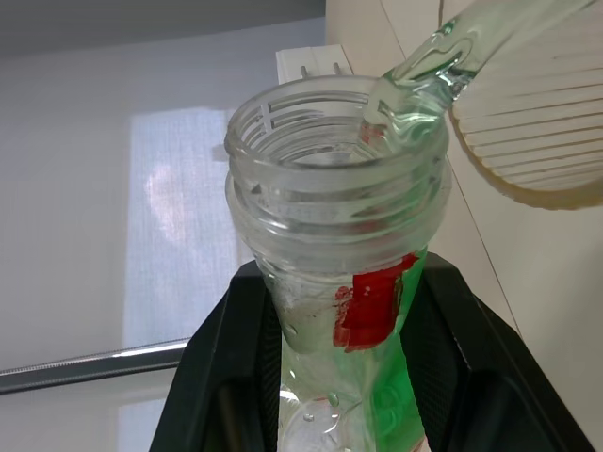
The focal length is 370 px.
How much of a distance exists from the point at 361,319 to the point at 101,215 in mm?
840

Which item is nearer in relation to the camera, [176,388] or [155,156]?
[176,388]

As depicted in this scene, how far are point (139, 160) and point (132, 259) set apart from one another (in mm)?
217

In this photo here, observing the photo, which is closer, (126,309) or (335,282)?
(335,282)

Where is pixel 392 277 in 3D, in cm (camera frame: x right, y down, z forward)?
(1.5, 0.9, 6.3)

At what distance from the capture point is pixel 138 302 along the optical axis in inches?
29.44

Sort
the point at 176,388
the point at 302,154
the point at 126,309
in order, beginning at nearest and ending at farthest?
the point at 176,388
the point at 302,154
the point at 126,309

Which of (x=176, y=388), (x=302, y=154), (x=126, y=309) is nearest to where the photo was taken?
(x=176, y=388)

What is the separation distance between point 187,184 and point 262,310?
31.22 inches

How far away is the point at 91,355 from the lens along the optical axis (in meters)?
0.709

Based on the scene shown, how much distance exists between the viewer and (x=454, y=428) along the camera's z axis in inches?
2.48

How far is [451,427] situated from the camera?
0.208ft

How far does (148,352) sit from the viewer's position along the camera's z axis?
0.699 metres

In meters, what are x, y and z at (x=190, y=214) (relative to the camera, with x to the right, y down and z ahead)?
(-0.235, -0.019, 0.802)

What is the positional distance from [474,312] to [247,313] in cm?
3.9

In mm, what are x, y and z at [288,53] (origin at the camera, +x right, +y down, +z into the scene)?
(-19, -275, 604)

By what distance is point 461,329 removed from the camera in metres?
0.061

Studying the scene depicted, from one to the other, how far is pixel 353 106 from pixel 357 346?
0.046 m

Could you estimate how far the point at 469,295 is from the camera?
67mm

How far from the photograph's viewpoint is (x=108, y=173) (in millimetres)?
807

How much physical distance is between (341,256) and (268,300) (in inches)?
0.78

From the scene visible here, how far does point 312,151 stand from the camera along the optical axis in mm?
79
